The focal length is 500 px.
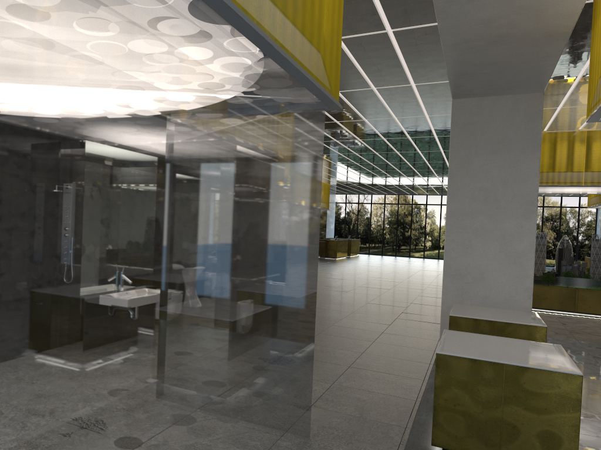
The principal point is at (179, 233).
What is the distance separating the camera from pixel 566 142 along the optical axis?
16.1m

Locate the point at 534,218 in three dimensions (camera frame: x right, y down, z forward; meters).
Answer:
(7.14, -0.28, 10.05)

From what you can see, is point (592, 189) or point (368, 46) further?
point (592, 189)

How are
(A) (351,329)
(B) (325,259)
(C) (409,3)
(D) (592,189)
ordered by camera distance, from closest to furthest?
(C) (409,3)
(A) (351,329)
(D) (592,189)
(B) (325,259)

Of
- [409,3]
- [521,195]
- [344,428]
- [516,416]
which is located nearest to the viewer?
[516,416]

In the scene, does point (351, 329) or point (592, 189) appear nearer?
point (351, 329)

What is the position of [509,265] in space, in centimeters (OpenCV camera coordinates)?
(678, 68, 1026)

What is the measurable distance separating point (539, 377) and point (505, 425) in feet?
2.03

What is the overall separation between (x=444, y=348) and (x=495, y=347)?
2.33 ft

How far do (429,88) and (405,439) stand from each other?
356 inches

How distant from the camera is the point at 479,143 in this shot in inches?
415

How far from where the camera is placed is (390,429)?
6215 mm

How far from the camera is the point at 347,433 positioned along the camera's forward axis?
19.8ft

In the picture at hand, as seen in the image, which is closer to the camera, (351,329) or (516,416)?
(516,416)

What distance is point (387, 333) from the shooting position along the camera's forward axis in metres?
12.0

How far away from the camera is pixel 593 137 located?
15.7 meters

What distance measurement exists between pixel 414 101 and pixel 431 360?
7.04 meters

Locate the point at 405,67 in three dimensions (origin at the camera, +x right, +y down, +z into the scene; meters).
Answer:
(4.84, -3.51, 10.65)

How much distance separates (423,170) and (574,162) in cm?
1195

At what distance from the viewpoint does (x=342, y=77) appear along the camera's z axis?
1137 centimetres

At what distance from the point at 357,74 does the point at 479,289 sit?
5288mm

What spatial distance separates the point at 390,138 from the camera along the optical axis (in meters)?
18.7

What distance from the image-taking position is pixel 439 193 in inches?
1736
